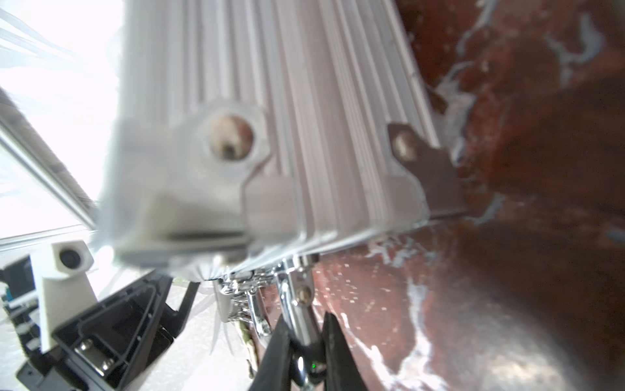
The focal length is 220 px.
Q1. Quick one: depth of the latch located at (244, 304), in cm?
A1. Roughly 43.5 centimetres

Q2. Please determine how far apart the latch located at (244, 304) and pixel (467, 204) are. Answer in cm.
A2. Roughly 44.4 centimetres

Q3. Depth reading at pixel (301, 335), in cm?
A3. Roughly 7.5 centimetres

